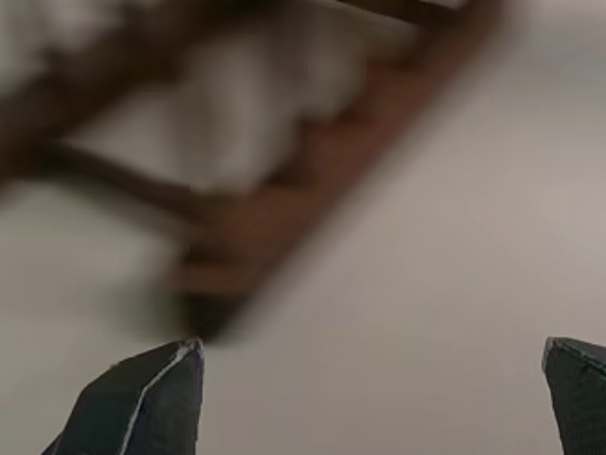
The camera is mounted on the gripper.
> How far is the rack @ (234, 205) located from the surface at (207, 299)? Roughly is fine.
3 centimeters
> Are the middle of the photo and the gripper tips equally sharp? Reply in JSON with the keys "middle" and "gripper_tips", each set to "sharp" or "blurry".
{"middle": "blurry", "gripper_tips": "sharp"}
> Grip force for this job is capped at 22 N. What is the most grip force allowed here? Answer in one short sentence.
The grip force must not go above 22 N.
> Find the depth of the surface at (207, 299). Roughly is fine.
18 centimeters
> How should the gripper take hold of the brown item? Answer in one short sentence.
Approach slowly and close gently on one of its narrow bars, ideally after getting a clearer view.
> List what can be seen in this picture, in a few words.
Brown rack-like frame, pale surface, two dark gripper tips
